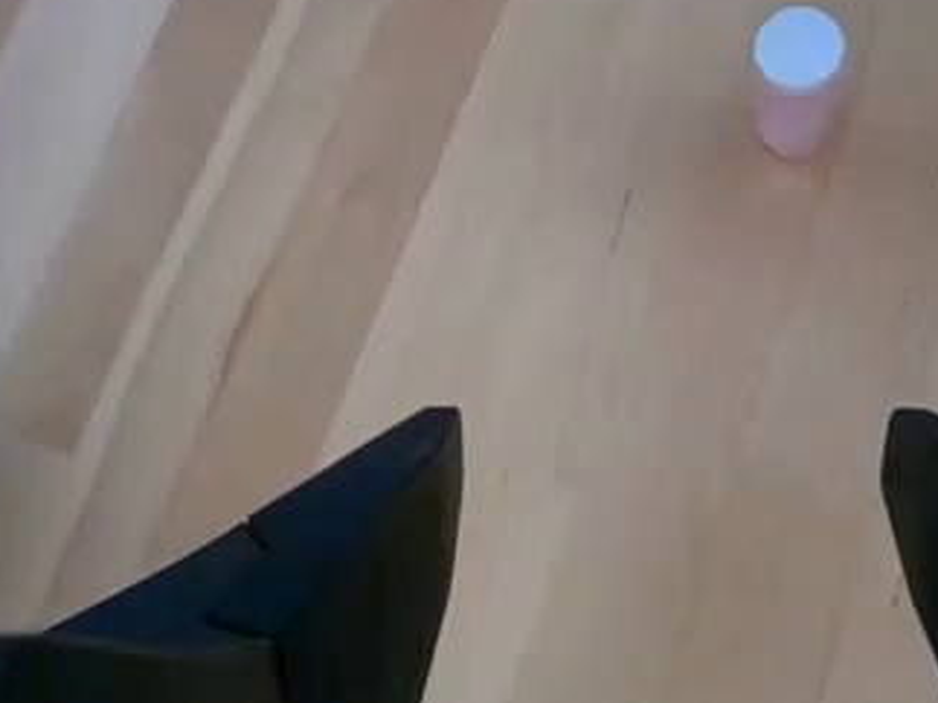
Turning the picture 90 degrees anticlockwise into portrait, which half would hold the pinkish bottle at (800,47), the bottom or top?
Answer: Top.
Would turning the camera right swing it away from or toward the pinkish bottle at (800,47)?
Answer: Toward.
